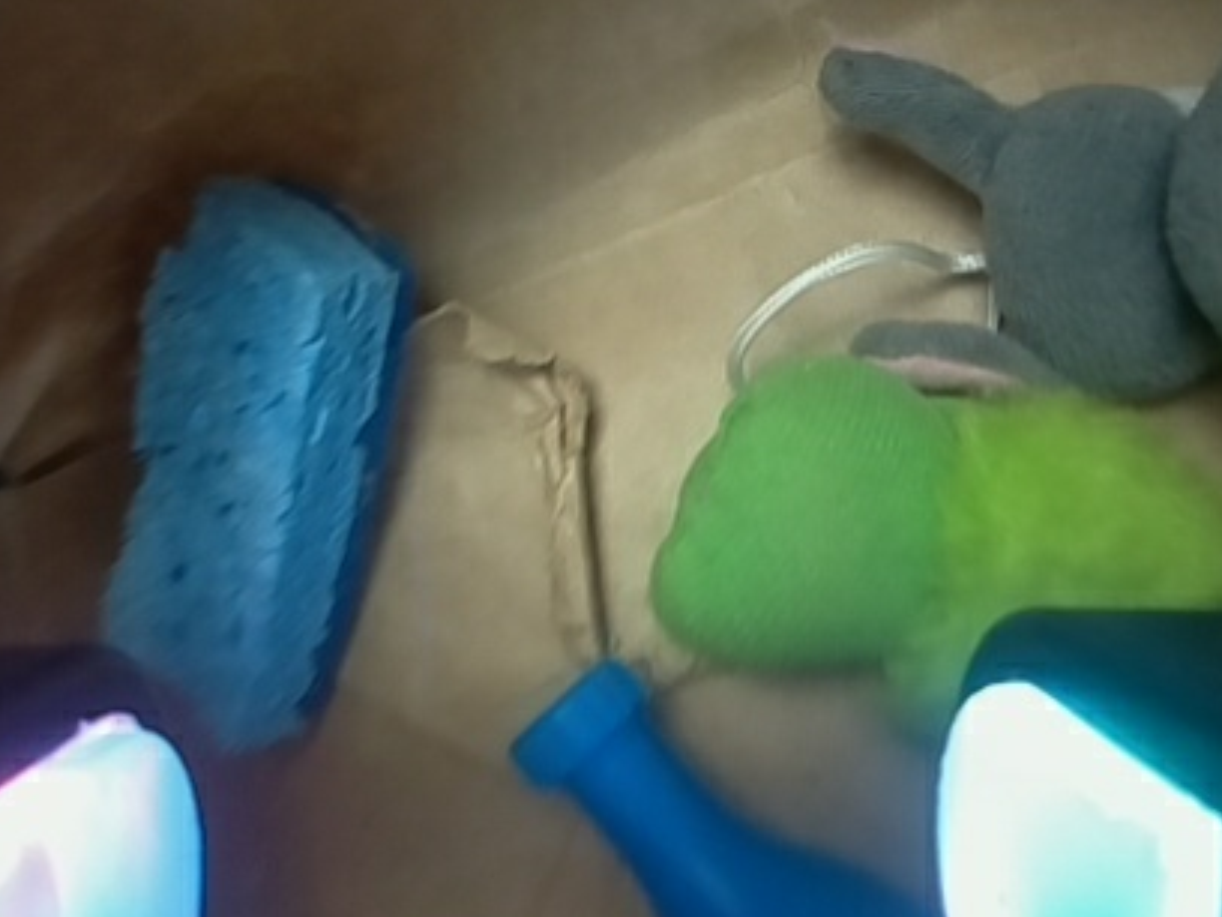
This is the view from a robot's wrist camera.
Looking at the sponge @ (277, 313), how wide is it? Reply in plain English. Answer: The sponge @ (277, 313): about 3.2cm.
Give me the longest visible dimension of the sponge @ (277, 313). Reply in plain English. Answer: close to 7.0cm
